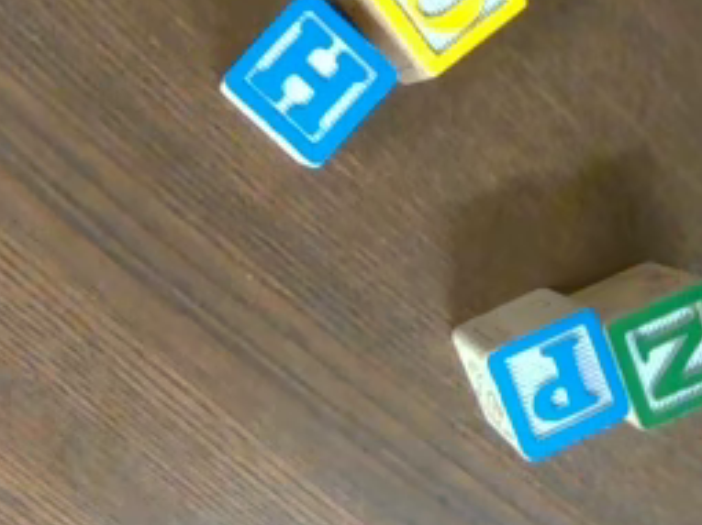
If a hand at the photo's centre reaches for the blue block at 554,369, does it go right or left? Answer: right
Which way in the image would the blue-faced cube at 309,78 need to slide to cover the blue block at 554,369, right or left? Answer: right
If y increases upward from the bottom of the image, is the y of the blue block at 554,369 minus the y of the blue-faced cube at 309,78 positive or negative? Answer: negative
